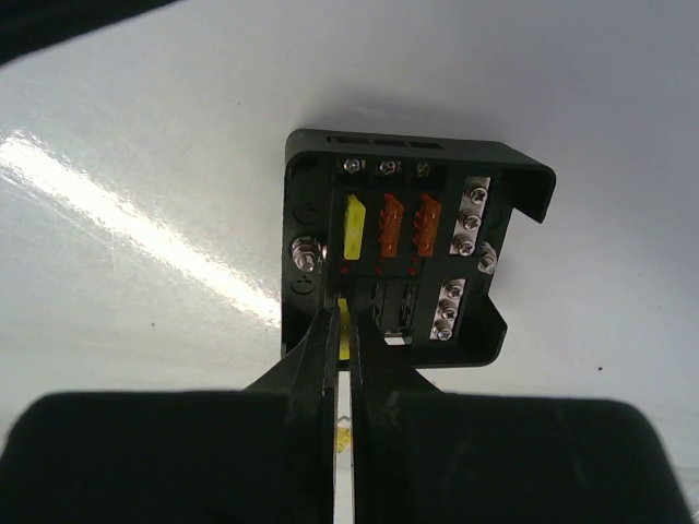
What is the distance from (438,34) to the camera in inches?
5.62

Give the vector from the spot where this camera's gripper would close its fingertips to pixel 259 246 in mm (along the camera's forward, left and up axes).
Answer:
(23, 32, 25)

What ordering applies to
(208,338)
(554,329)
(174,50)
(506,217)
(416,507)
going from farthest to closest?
(554,329) > (208,338) > (506,217) > (174,50) > (416,507)

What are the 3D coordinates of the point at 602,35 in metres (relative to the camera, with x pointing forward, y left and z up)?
(0.150, -0.088, 0.081)

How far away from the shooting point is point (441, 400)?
33 mm

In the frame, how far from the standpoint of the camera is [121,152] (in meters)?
0.147

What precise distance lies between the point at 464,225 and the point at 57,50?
14.1 centimetres

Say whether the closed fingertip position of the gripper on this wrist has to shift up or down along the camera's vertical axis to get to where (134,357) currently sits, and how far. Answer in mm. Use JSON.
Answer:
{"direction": "down", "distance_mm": 23}

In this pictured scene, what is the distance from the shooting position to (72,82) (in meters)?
0.135

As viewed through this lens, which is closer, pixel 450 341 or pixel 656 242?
pixel 450 341

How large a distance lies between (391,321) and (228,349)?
78 mm

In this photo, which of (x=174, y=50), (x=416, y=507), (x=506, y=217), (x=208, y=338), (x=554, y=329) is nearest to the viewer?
(x=416, y=507)

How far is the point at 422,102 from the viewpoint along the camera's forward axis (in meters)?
0.153

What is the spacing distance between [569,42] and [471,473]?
0.545 ft

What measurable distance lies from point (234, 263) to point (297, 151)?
6.7 cm

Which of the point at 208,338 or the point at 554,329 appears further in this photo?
the point at 554,329

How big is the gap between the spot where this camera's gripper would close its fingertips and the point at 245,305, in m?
0.054

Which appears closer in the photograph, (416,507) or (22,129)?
(416,507)

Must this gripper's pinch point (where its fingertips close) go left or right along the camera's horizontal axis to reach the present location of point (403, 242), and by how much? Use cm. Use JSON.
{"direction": "right", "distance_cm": 2.3}

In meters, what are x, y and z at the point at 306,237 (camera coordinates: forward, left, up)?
(0.155, 0.017, 0.010)

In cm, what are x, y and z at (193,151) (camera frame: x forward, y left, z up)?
(15.1, 5.6, 4.0)

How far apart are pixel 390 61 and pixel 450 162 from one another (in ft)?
0.142

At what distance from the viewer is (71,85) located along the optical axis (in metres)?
0.136

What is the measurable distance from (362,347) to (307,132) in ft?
0.265

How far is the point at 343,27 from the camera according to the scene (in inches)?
5.43

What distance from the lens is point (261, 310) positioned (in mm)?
187

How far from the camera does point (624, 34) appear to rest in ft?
0.494
